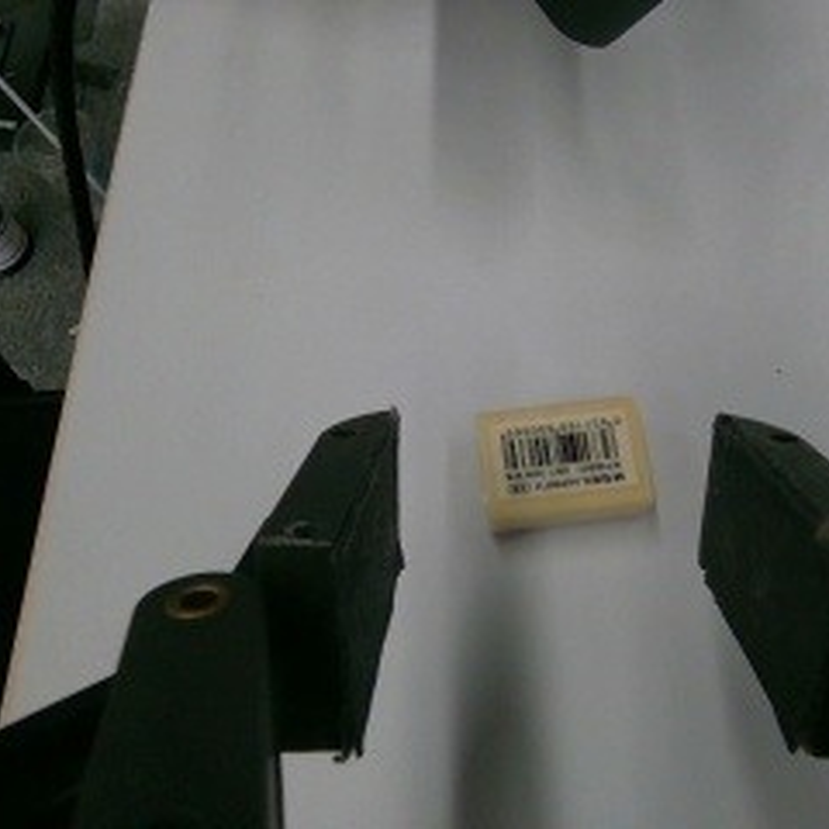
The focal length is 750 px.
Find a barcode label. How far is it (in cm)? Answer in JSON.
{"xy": [564, 457], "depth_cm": 14.8}
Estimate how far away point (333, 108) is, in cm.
20.2
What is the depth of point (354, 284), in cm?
18.1
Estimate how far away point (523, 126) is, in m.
0.197
